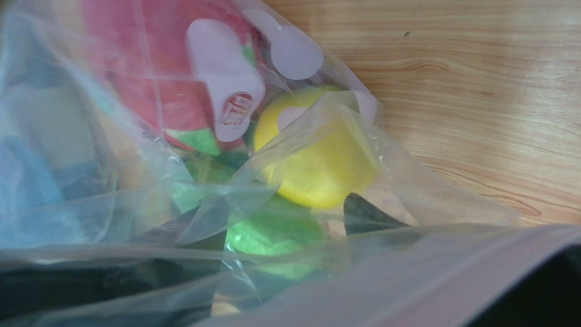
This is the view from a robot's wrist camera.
In camera coordinates, the spot at pixel 432,70 has a depth of 156 mm.
Going straight from the spot at pixel 196,305 to the spot at pixel 68,37 covers 263 mm.
As the crow flies, the spot at pixel 433,104 to the spot at pixel 108,147 is 256 mm.
In the real scene, the spot at pixel 551,146 and the spot at pixel 524,35 are separated by 58 mm, point to point.
Looking at the spot at pixel 68,37 and the spot at pixel 551,146, what sits nearer the lens is the spot at pixel 551,146.
The spot at pixel 108,147 has a depth from the camera of 254 mm.
